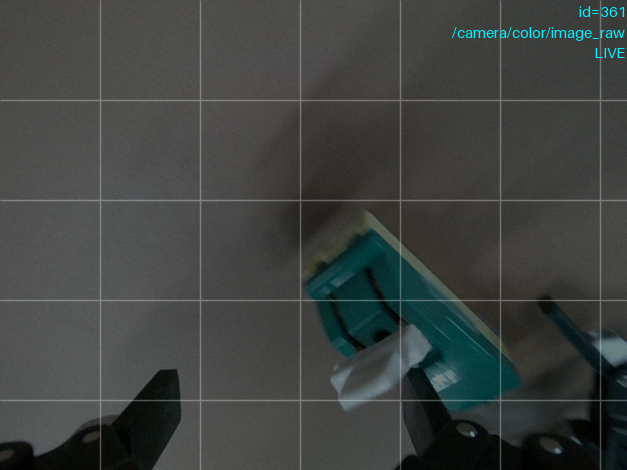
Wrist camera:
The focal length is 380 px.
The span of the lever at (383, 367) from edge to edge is 1.9 cm.
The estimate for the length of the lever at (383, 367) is 4.2 cm.
